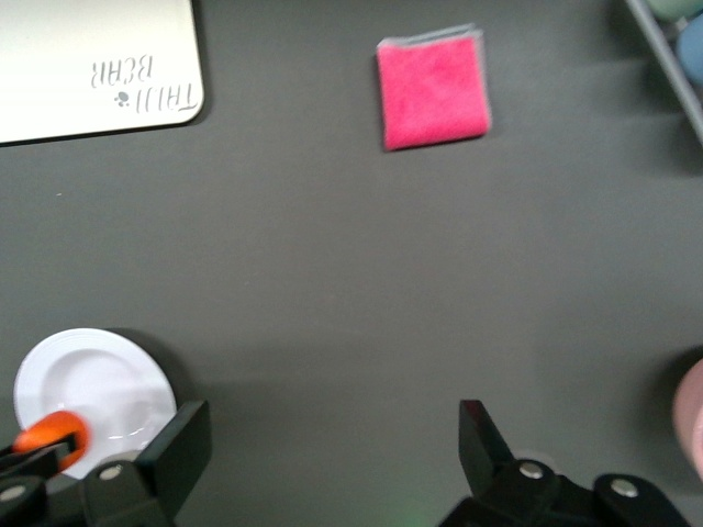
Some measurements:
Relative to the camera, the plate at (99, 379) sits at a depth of 58.3 centimetres.
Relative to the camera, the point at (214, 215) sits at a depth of 54.4 centimetres.
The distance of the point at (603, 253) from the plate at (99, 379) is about 68.3 centimetres.
